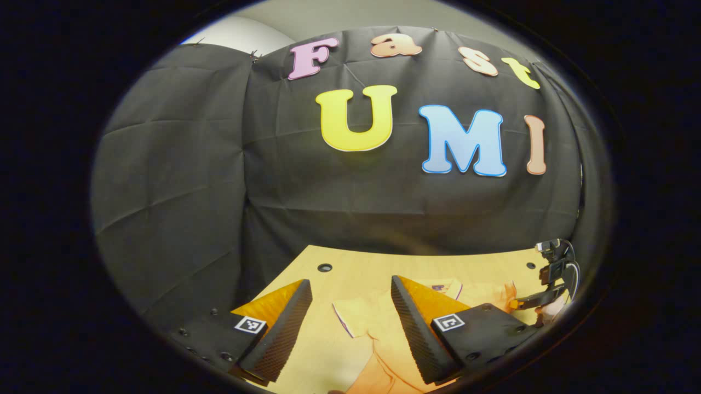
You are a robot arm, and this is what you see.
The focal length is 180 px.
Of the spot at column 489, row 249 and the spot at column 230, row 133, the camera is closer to the spot at column 489, row 249.
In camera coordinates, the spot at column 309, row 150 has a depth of 75.3 cm.
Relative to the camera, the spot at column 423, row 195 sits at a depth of 65.4 cm.
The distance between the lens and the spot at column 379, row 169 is 69.4 cm.
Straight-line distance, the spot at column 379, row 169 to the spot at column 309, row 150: 33.1 cm.
